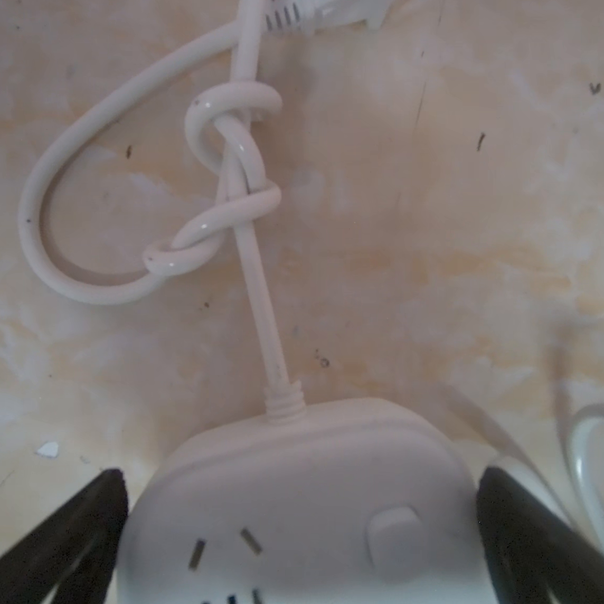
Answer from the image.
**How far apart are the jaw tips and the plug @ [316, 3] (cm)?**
14.2

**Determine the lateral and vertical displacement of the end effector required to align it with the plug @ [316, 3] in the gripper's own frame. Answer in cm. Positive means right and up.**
[0.7, 11.4]

